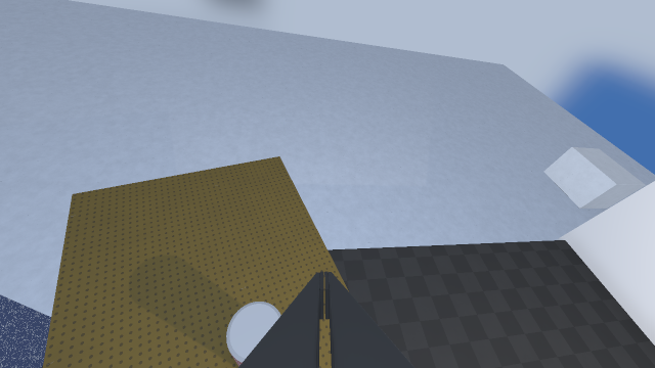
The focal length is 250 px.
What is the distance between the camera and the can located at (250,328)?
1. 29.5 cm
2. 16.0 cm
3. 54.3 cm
1
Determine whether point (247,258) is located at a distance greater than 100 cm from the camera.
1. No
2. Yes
1
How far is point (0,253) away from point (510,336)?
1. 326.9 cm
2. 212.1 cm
2
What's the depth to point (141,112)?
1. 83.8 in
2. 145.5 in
1
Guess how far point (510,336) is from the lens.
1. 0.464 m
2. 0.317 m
1
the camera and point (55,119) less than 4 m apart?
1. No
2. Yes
2
